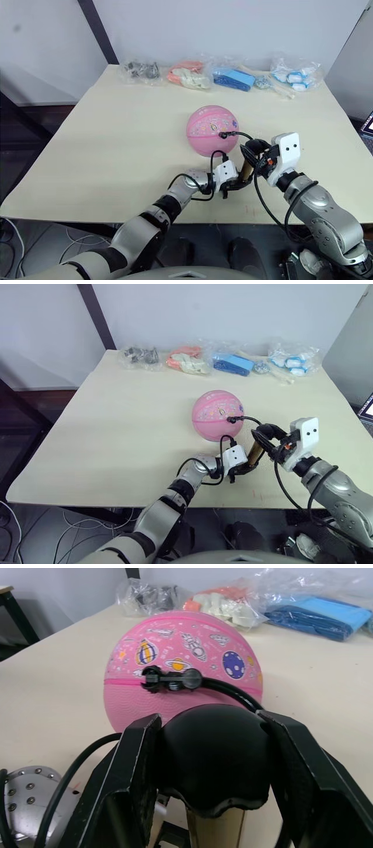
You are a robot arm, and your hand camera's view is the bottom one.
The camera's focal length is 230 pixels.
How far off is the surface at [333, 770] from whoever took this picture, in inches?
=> 2.4 inches
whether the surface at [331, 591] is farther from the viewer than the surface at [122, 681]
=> Yes
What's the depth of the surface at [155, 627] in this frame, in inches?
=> 8.3 inches
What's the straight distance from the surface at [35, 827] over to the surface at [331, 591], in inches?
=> 26.8 inches
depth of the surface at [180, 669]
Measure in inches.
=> 7.1 inches
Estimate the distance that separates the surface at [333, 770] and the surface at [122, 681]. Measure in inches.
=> 6.9 inches
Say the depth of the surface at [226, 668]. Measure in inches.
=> 7.8 inches
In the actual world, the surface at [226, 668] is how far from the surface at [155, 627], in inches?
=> 3.0 inches
